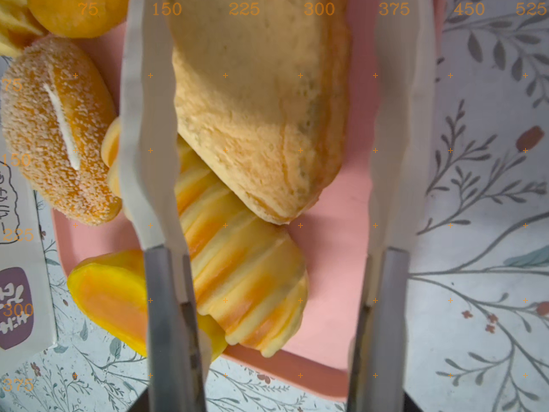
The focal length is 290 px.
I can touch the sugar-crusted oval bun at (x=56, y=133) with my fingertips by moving 12.2 centimetres left, 5.0 centimetres up and 10.3 centimetres forward.
